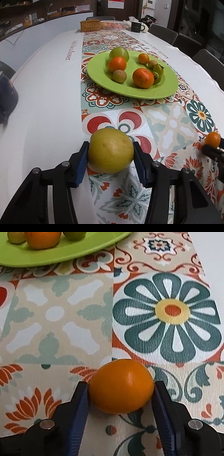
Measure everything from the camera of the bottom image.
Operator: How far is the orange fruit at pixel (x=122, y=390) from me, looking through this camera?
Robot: 10.0 cm
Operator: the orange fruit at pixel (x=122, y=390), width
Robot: 3.6 cm
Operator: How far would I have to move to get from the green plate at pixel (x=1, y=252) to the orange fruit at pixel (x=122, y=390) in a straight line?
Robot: 20.2 cm
